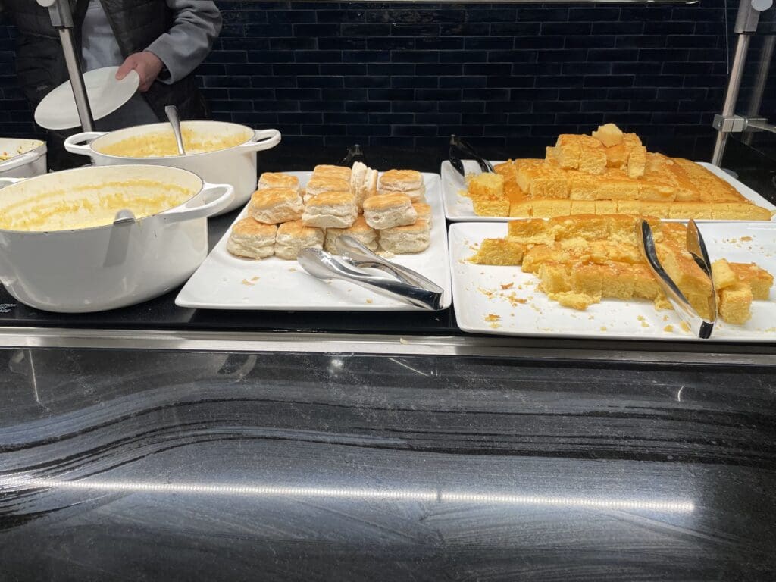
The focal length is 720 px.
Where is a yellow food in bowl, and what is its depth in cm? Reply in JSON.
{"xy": [169, 144], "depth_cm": 130.5}
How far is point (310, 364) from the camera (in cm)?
85.7
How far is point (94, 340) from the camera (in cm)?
89.7
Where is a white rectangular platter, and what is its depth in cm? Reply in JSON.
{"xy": [301, 286], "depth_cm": 95.8}
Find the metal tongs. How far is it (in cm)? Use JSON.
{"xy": [359, 277], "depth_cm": 91.6}
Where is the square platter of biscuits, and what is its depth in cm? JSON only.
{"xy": [320, 225], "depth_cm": 103.7}
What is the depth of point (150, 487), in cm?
72.3
